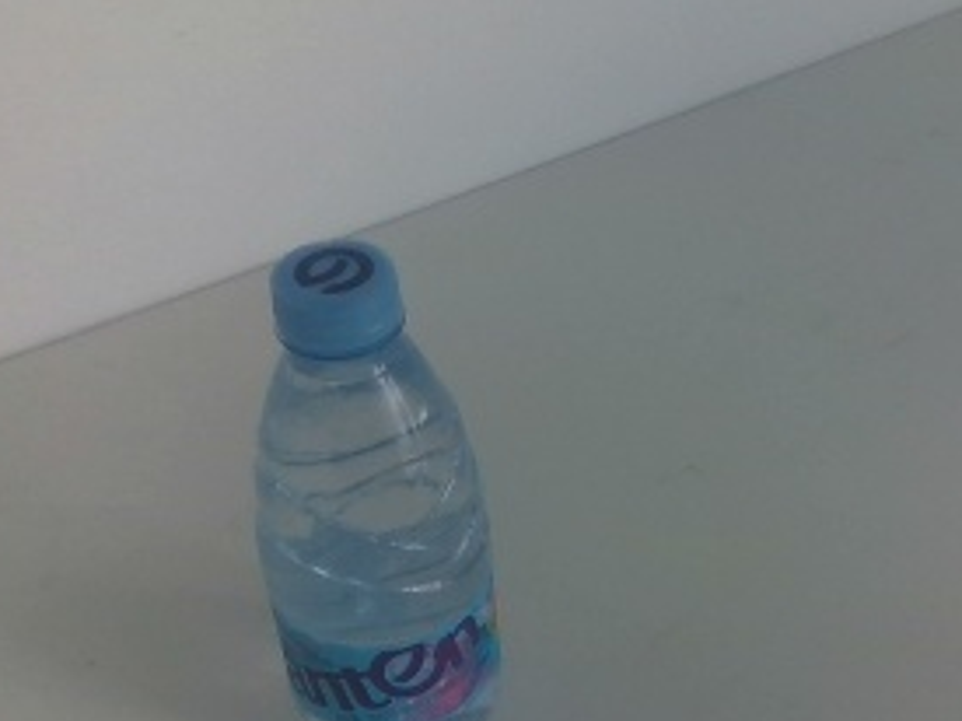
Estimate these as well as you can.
Question: If a report wrongly lists one of the ribbed blue cap at (x=341, y=313) or the bottle at (x=372, y=498) as the larger, which one does it list?
1. the ribbed blue cap
2. the bottle
Answer: 1

Question: Would the bottle at (x=372, y=498) slide through a gap that the ribbed blue cap at (x=341, y=313) only barely fits through?
1. no
2. yes
Answer: 1

